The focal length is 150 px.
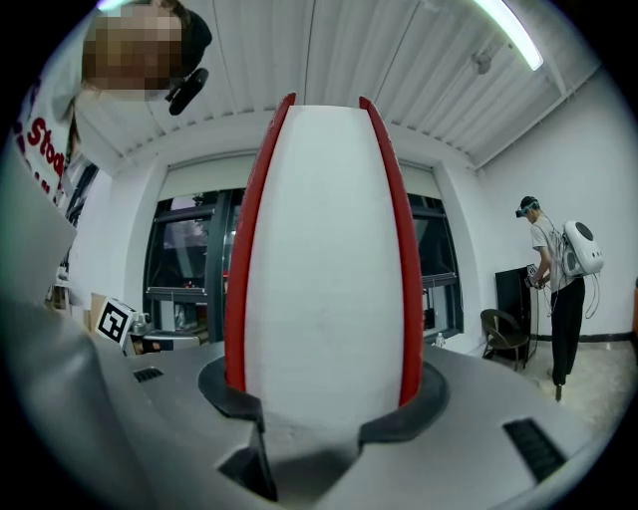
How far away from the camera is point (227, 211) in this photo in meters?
1.44

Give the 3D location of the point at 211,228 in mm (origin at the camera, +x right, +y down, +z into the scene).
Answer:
(-1070, -271, 1290)

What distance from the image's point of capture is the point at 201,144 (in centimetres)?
122.4

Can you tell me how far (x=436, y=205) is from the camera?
173.6cm

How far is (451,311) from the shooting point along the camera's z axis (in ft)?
5.21

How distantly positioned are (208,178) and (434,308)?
3455mm

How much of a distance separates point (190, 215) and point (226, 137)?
943 millimetres

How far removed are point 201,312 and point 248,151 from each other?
1.81 meters

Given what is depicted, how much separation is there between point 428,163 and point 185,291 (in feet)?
11.01

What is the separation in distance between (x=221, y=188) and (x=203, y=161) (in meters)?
0.59

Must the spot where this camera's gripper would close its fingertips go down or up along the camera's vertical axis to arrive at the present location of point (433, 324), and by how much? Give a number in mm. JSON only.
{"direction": "down", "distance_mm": 1013}

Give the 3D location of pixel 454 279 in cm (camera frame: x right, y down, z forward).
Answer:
(170.1, 29.9, 153.1)

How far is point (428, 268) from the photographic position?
1.63 m

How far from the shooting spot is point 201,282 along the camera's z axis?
122.1 cm

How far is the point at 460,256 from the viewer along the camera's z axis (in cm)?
148.9

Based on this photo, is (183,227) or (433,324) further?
(433,324)

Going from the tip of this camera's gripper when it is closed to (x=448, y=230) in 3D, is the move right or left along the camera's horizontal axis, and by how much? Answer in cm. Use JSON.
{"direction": "right", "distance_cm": 170.4}

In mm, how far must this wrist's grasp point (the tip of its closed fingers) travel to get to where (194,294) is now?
1613

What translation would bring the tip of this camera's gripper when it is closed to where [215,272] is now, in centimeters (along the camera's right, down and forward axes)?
(-96.2, 10.1, 112.7)

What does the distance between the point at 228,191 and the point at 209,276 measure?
2.987ft

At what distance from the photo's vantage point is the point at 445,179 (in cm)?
158.4

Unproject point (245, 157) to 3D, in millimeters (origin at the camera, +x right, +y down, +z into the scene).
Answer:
(-851, -1124, 1441)

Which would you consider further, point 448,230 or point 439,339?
point 448,230

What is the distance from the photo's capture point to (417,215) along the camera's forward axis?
166.7 cm
